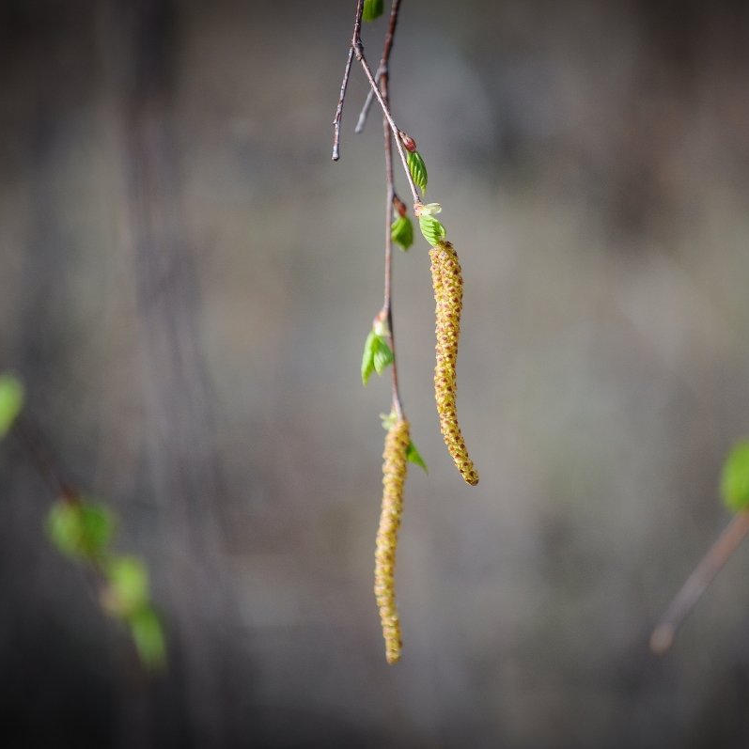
* **longest side of the yellow catkin at (x=449, y=352):** 3.9 cm
